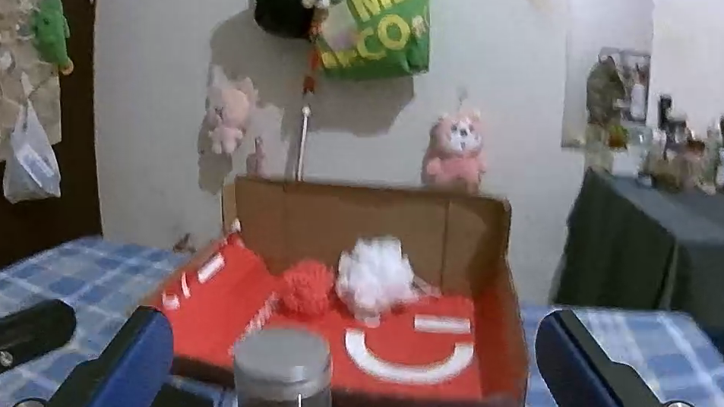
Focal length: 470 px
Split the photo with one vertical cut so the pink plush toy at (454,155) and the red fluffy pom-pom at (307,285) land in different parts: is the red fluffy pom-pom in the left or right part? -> Left
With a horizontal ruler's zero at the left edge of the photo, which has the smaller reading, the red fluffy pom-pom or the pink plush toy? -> The red fluffy pom-pom
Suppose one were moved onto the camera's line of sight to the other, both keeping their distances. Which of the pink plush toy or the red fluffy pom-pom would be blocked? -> The pink plush toy
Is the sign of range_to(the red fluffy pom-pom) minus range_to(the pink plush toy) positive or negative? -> Negative
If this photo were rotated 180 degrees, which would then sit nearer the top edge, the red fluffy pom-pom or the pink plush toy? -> The red fluffy pom-pom
